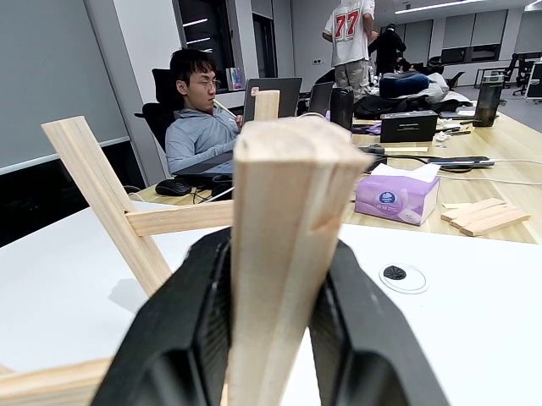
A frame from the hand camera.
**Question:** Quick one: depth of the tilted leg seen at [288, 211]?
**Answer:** Estimated at 5.7 centimetres.

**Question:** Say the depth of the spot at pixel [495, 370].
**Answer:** The camera is 20.0 centimetres from the spot at pixel [495, 370].

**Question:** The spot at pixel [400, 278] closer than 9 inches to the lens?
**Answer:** No

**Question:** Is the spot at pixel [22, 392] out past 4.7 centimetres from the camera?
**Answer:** Yes

